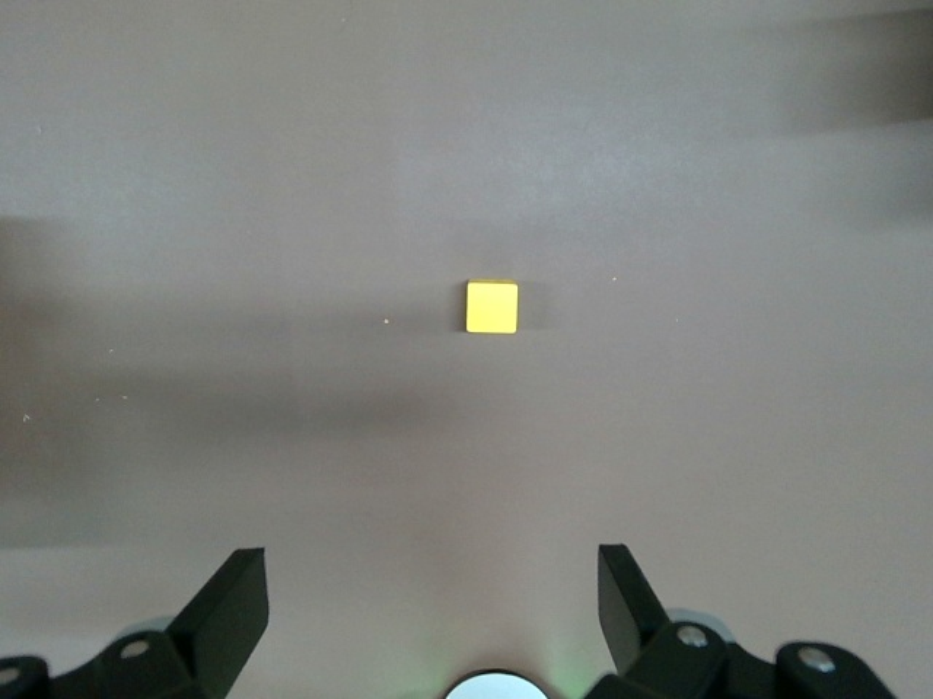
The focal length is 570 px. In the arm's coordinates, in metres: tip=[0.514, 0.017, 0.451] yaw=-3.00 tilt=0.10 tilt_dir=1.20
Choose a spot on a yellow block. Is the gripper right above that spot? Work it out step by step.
Yellow block: at (490, 297)
Spot straight below the gripper: (475, 328)
Gap right in the image ~ 0.016 m
Gap up in the image ~ 0.030 m
Image right, in the arm's axes = (cos(yaw), sin(yaw)) = (cos(-3.00), sin(-3.00)) = (-0.990, -0.141)
Image up, in the arm's axes = (-sin(yaw), cos(yaw)) = (0.141, -0.990)
Move = gap right * image right + gap up * image up = 0.016 * (-0.990, -0.141) + 0.030 * (0.141, -0.990) = (-0.012, -0.032) m
New position = tip + move = (0.514, 0.017) + (-0.012, -0.032) = (0.502, -0.015) m
Length of the move = sqrt((-0.012)**2 + (-0.032)**2) = 0.034 m
Lined up (within 0.02 m)? 0.034 >= 0.02, so no
